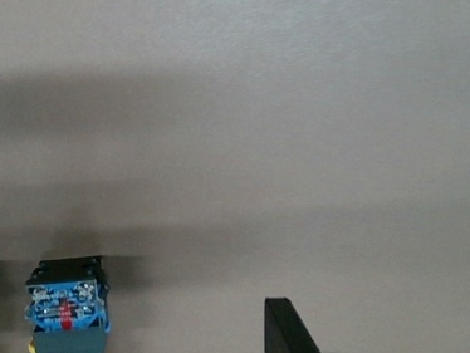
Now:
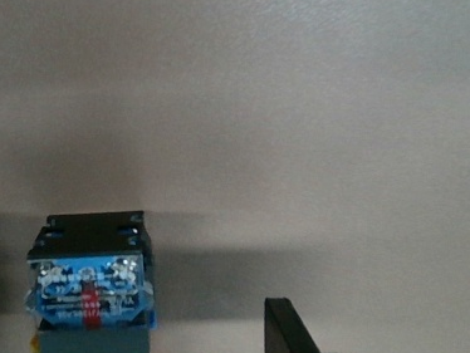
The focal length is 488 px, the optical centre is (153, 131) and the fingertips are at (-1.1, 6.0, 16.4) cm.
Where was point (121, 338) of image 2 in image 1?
[84, 336]
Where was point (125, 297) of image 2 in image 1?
[86, 308]
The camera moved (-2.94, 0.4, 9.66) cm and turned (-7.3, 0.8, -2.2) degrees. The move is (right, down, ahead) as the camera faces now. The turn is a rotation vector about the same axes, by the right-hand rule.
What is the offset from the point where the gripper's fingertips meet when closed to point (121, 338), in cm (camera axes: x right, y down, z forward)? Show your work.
Same point in image 1: (84, 336)
Lens distortion: small
With the camera's turn undone = (84, 336) rotated by (7.3, -0.8, 2.2) degrees = (74, 264)
Parallax in y = 264 - 338 = -74 px
Pixels from centre = 264 - 131 = 133 px
Depth = (focal length · move down - pixels from centre · move ahead) / parallax = (488 · 0.4 - 133 · 9.66) / (-74) = (195.2 - 1284.78) / (-74) = -1089.58 / (-74) = 14.7 cm
Right of the camera = (x - centre x) · depth / focal length = (121 - 153) · 14.7 / 488 = -1.0 cm
Down from the camera = (y - centre y) · depth / focal length = (338 - 131) · 14.7 / 488 = 6.2 cm
From the fingertips = (right, down, depth) - fingertips = (-1.0, 6.2, 14.7) - (-1.1, 6.0, 16.4) = (0.1, 0.2, -1.7) cm
Between the fingers? yes
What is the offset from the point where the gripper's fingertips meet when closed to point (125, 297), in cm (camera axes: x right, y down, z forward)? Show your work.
Same point in image 1: (86, 308)
Lens distortion: small
With the camera's turn undone = (86, 308) rotated by (7.3, -0.8, 2.2) degrees = (76, 238)
Parallax in y = 238 - 297 = -59 px
Pixels from centre = 238 - 131 = 107 px
Depth = (focal length · move down - pixels from centre · move ahead) / parallax = (488 · 0.4 - 107 · 9.66) / (-59) = (195.2 - 1033.62) / (-59) = -838.42 / (-59) = 14.2 cm
Right of the camera = (x - centre x) · depth / focal length = (125 - 153) · 14.2 / 488 = -0.8 cm
Down from the camera = (y - centre y) · depth / focal length = (297 - 131) · 14.2 / 488 = 4.8 cm
From the fingertips = (right, down, depth) - fingertips = (-0.8, 4.8, 14.2) - (-1.1, 6.0, 16.4) = (0.3, -1.2, -2.2) cm
Between the fingers? maybe
